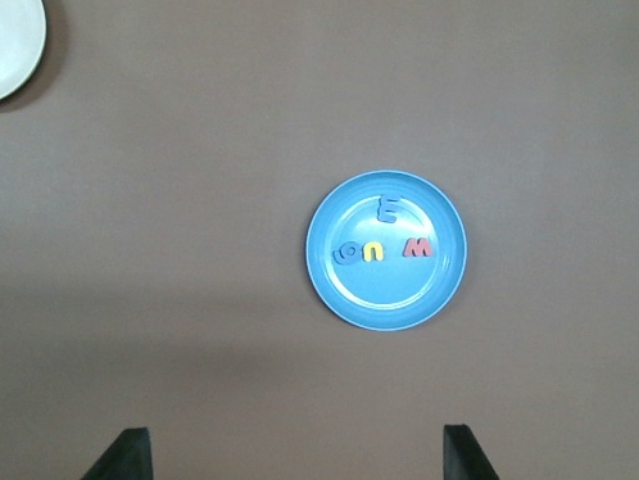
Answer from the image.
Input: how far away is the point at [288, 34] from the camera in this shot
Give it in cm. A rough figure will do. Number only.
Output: 63
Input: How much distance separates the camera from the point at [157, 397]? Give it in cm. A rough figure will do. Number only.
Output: 64
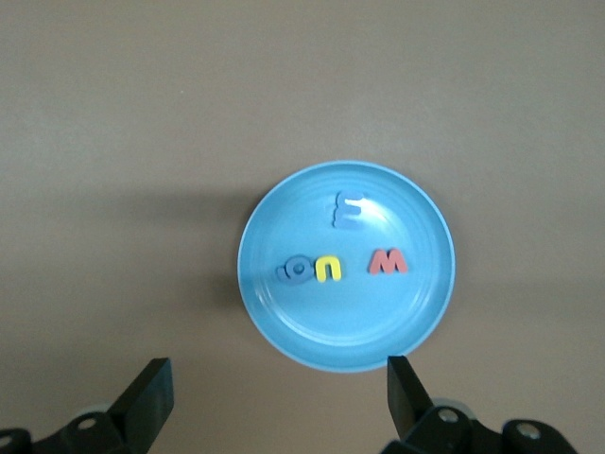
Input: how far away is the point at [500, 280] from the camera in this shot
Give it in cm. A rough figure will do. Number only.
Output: 35
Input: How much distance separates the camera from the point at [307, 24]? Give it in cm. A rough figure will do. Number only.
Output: 33
